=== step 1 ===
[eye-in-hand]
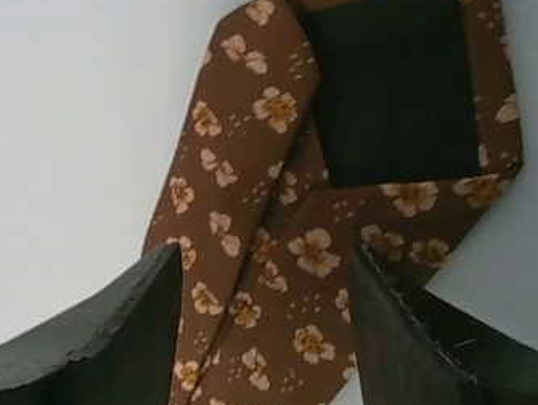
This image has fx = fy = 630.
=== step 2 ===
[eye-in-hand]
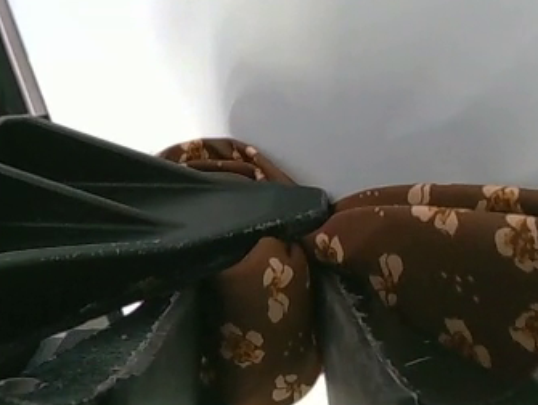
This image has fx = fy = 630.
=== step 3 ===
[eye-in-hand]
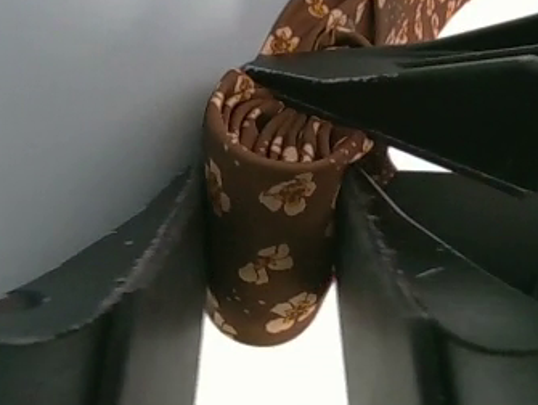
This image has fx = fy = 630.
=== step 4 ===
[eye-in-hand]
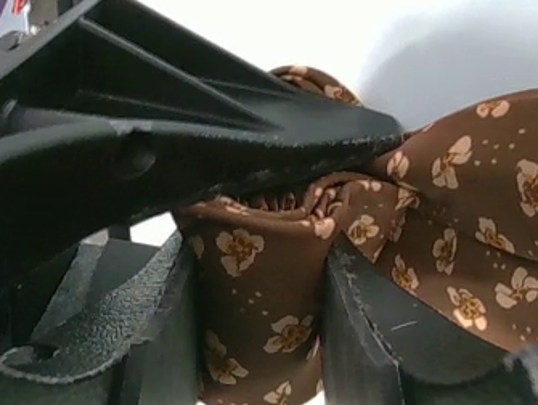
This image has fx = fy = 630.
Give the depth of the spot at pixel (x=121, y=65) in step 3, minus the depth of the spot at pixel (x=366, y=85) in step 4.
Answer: -6.3cm
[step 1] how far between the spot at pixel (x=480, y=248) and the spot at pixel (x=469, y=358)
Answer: 7.0cm
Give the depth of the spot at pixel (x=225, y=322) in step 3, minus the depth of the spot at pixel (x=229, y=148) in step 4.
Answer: 2.7cm
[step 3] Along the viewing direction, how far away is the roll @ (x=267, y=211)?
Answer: 12.9cm
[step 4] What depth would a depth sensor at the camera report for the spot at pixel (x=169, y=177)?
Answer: 11.0cm
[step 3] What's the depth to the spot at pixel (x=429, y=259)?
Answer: 9.1cm
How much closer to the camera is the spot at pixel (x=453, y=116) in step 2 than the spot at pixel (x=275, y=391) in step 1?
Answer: 6.4cm
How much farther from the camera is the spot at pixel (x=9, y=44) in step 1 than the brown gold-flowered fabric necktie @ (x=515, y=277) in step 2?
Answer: 11.5cm
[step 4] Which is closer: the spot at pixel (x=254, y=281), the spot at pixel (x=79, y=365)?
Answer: the spot at pixel (x=79, y=365)
